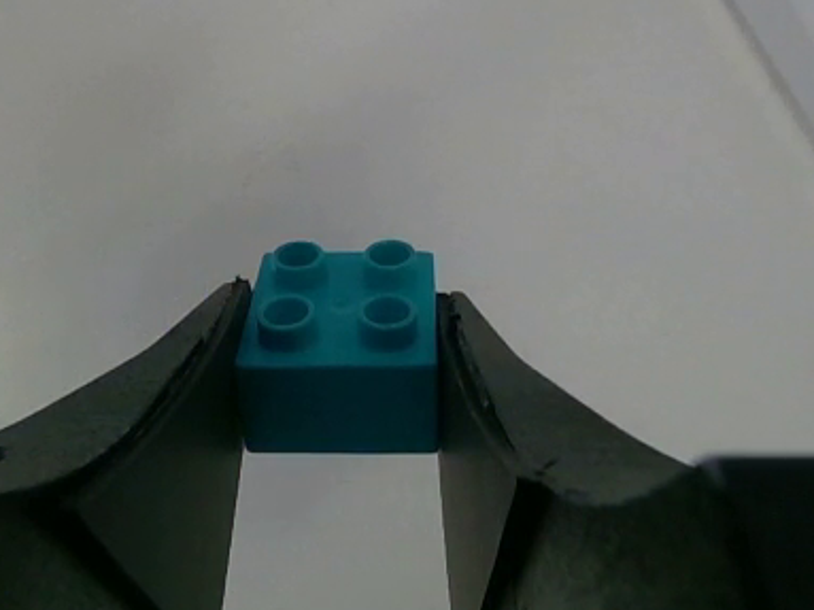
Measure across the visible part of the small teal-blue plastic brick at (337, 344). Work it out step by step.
Real size ≈ 3.4 cm
Edges: (337, 253), (337, 451)
Apparent size = 451 - 253 = 198 px
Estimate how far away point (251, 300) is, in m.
0.14
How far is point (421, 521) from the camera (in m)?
0.36
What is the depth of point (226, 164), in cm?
34.4
